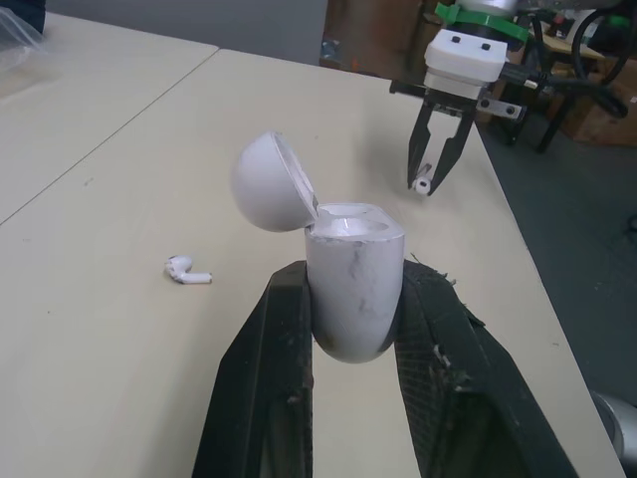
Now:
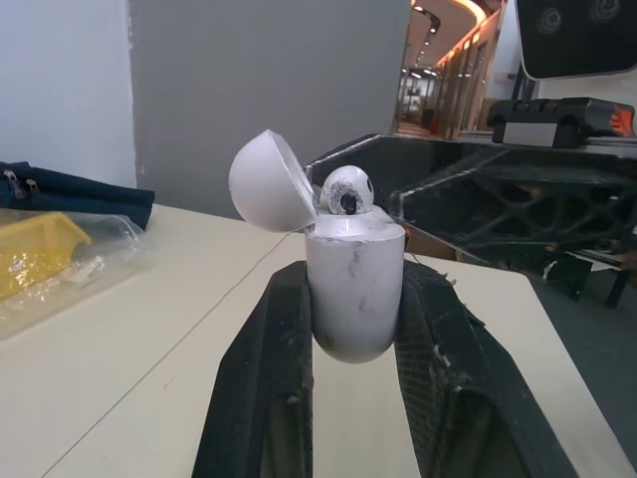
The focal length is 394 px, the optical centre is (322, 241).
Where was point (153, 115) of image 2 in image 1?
out of view
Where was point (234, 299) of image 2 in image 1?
[157, 110]
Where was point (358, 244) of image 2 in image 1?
moved
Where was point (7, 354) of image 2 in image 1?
out of view
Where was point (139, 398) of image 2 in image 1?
[55, 198]
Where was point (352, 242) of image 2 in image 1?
moved
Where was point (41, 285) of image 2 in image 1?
out of view
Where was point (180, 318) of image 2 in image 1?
[96, 127]
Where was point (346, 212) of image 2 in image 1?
moved
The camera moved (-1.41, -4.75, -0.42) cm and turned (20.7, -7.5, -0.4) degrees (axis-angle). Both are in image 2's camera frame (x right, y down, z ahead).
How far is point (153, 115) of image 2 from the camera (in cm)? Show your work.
In image 1: out of view, so can't triangulate
Depth by eye: about 79.7 cm
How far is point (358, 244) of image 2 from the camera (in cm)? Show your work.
In image 1: it moved, so can't triangulate
Depth by eye: about 7.2 cm
